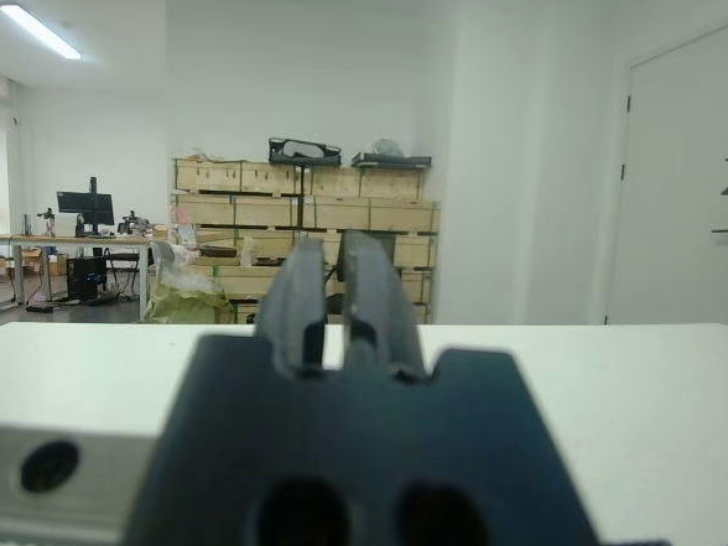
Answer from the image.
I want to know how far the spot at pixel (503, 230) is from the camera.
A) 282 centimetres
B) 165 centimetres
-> A)
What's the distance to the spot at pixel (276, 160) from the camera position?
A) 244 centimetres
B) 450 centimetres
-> A)
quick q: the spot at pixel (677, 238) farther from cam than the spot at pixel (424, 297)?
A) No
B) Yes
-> A)
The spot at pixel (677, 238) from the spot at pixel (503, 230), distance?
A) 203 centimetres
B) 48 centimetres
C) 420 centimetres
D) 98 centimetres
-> D)
